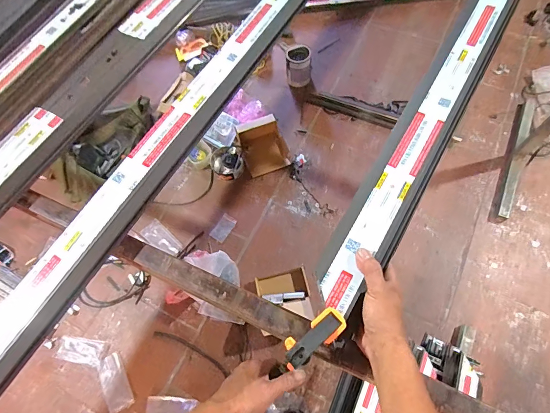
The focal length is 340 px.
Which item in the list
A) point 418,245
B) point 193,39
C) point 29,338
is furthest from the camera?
point 193,39

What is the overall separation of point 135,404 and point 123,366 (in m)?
0.136

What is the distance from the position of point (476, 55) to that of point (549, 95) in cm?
132.9

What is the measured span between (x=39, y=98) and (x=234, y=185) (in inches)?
36.56

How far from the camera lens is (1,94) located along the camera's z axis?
606 mm

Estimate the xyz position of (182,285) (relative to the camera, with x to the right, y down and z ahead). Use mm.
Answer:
(-141, 120, 523)

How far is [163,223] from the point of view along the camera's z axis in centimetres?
149.3

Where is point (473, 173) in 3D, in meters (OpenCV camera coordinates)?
(0.853, -0.142, 1.473)

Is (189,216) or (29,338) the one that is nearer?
(29,338)

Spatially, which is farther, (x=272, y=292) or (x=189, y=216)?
(x=189, y=216)

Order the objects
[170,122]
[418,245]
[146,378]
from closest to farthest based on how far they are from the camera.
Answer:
[170,122] → [146,378] → [418,245]

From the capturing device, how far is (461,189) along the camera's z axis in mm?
1456

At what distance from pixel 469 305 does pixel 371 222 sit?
1.043 m

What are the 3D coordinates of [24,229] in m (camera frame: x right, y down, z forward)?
(-1.035, 0.094, 1.416)

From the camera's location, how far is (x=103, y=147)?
5.099ft

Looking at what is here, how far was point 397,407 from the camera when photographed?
1.226ft

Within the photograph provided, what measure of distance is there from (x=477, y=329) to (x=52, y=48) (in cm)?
146.7

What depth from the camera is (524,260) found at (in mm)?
1310

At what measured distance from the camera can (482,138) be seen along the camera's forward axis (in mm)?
1545

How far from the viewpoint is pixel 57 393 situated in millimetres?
1216

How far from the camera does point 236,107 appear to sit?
1.748 m

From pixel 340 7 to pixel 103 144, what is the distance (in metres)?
1.530

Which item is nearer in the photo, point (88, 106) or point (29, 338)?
point (29, 338)
